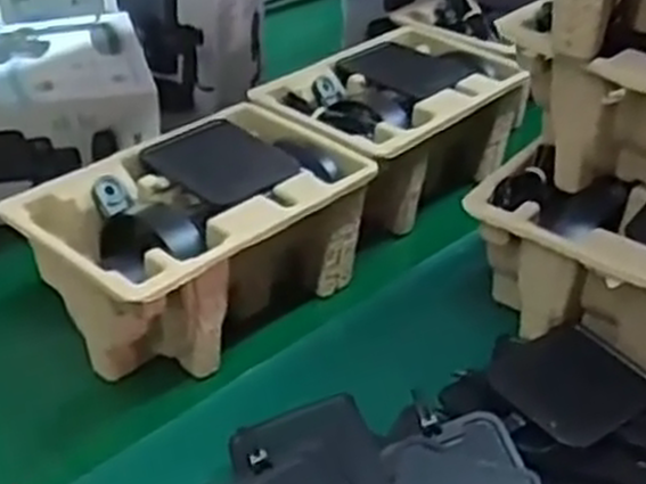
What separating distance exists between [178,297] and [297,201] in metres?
0.105

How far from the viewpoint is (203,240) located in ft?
1.955

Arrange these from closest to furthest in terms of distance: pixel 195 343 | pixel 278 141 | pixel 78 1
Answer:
pixel 195 343, pixel 278 141, pixel 78 1

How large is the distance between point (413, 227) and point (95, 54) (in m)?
0.305

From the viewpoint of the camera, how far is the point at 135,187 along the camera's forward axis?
0.640 metres

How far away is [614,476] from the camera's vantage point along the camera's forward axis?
53.7 cm

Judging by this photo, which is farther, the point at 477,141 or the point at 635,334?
the point at 477,141

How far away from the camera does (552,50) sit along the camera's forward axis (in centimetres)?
56.1

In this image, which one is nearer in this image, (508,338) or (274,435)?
(274,435)

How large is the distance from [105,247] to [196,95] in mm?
263

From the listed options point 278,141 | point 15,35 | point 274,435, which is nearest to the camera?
point 274,435

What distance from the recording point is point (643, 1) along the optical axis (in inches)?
22.05

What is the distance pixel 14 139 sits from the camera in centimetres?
72.8

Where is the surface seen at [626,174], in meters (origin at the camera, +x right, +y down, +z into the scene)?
(0.214, -0.047, 0.634)

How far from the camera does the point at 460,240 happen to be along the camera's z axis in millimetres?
763

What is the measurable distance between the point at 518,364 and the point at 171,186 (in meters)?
0.267

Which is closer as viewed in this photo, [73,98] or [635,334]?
[635,334]

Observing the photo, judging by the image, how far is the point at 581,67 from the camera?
1.812 ft

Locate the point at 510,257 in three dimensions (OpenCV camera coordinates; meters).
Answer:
(0.130, 0.011, 0.622)

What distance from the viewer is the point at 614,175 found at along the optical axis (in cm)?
64.7

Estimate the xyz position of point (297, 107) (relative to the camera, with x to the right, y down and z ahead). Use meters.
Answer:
(-0.020, -0.110, 0.745)

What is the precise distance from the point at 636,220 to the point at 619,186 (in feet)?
0.126

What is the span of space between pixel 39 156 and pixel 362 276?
0.903ft
